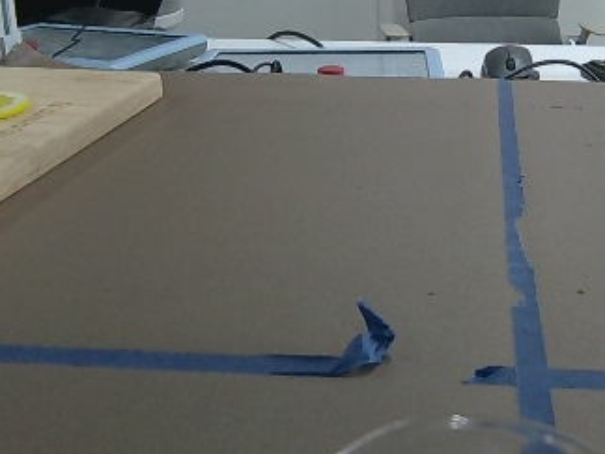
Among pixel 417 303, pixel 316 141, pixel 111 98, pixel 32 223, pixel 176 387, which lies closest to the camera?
pixel 176 387

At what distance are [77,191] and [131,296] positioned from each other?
4.75 inches

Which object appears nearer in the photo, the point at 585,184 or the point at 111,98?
the point at 585,184

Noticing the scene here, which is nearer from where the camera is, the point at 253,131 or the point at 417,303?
the point at 417,303

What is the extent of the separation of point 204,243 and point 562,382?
166 millimetres

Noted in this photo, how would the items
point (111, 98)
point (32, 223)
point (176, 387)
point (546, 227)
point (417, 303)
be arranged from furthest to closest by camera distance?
point (111, 98), point (32, 223), point (546, 227), point (417, 303), point (176, 387)

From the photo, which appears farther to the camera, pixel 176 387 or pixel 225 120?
pixel 225 120

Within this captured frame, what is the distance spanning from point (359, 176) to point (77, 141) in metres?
0.156

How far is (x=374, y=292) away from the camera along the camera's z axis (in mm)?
321

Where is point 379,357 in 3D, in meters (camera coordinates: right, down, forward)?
(0.025, 0.041, 0.278)

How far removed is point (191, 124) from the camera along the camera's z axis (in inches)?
20.93

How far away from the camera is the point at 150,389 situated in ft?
0.891

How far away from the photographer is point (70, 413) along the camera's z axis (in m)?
0.262

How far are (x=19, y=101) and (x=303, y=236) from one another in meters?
0.224

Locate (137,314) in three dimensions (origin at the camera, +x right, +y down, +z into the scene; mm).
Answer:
(-57, 30, 315)

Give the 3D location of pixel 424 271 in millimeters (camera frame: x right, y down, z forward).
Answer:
(47, 18, 336)

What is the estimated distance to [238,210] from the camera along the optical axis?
1.314 ft

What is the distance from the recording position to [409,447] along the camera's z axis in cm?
23.7

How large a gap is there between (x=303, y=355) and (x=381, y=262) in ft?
0.243

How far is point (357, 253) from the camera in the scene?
0.353m

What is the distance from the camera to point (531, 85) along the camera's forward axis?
608 millimetres

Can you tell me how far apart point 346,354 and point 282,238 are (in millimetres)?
100

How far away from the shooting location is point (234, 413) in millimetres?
257
